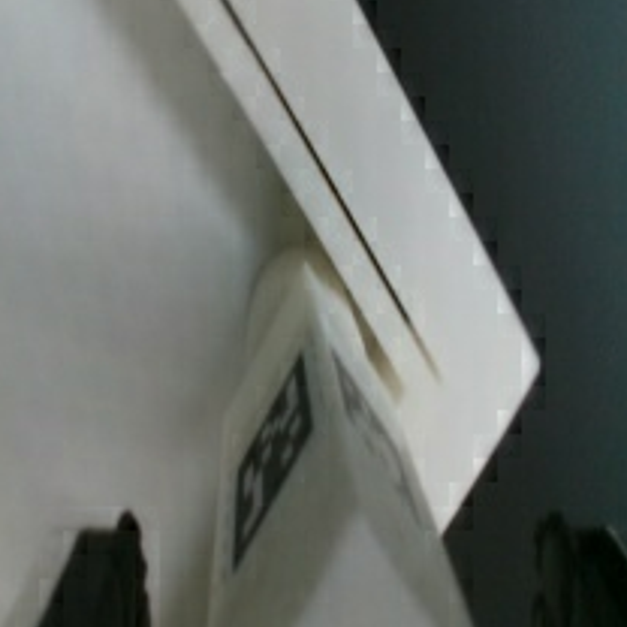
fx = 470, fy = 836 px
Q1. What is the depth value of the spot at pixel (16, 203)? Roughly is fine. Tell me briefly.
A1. Depth: 14 centimetres.

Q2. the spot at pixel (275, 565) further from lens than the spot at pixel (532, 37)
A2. no

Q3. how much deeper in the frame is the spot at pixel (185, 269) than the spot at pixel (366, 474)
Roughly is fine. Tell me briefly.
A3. Looks like 7 centimetres.

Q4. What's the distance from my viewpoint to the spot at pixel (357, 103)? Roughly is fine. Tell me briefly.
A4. Its depth is about 12 centimetres.

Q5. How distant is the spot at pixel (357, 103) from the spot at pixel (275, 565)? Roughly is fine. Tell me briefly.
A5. Approximately 7 centimetres.

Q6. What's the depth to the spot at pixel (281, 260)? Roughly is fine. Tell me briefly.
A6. Somewhere near 14 centimetres.

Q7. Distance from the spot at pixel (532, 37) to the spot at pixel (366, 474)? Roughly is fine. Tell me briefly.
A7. Estimated: 11 centimetres.

